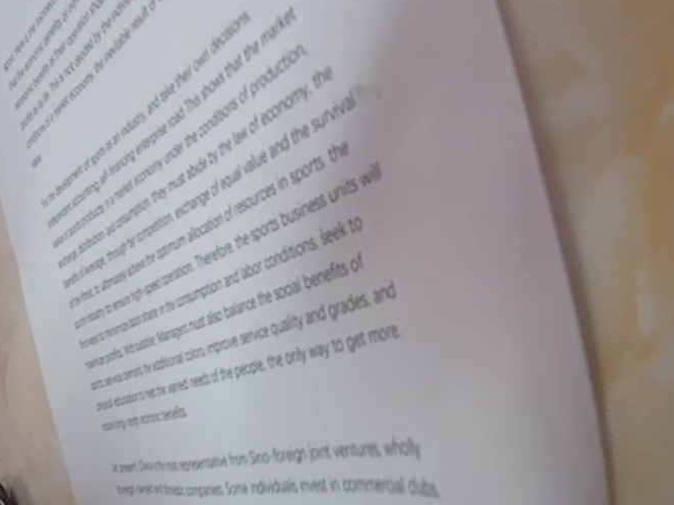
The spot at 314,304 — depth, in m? 0.138 m
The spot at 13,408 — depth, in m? 0.293 m
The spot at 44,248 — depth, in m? 0.238 m
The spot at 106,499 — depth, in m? 0.234 m
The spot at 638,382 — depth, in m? 0.091 m
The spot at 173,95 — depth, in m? 0.164 m
